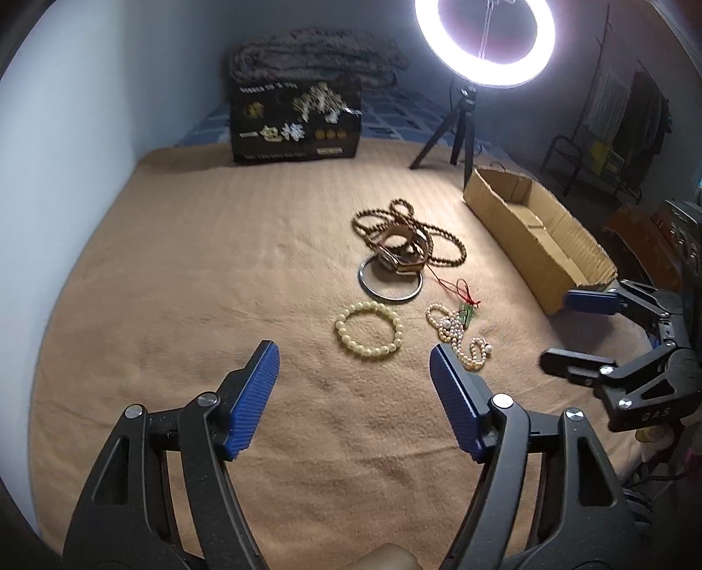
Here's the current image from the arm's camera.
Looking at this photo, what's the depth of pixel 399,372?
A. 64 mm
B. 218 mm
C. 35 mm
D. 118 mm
B

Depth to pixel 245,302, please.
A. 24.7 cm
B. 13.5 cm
A

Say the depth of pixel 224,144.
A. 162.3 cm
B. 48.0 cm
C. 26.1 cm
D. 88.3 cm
B

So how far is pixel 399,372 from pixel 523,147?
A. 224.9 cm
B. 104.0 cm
A

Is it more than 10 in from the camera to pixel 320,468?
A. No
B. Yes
A

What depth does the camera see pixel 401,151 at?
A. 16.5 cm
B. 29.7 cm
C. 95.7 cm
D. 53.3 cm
D

